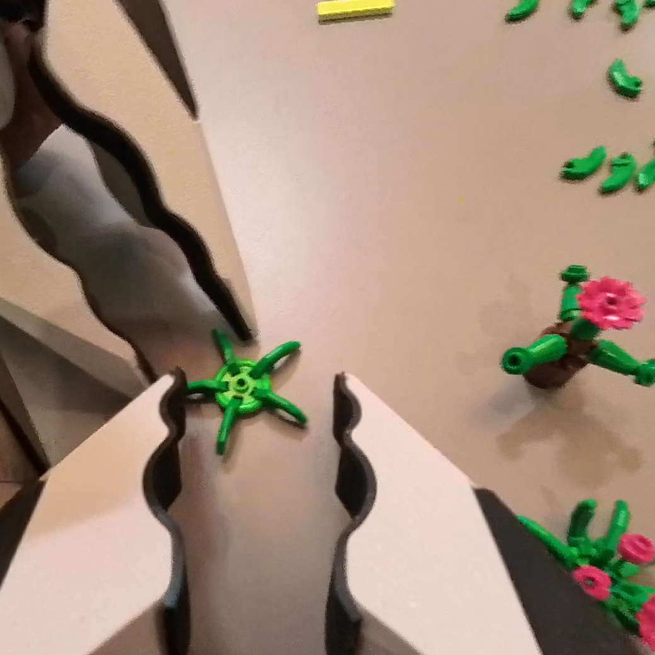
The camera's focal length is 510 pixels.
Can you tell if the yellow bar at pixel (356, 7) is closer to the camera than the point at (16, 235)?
no

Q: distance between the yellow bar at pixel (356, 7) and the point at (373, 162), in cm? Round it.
8 cm

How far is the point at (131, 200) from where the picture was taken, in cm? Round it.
18 cm

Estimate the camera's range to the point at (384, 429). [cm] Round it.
11 cm

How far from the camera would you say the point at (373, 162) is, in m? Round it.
0.22 m

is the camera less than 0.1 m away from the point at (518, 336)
no

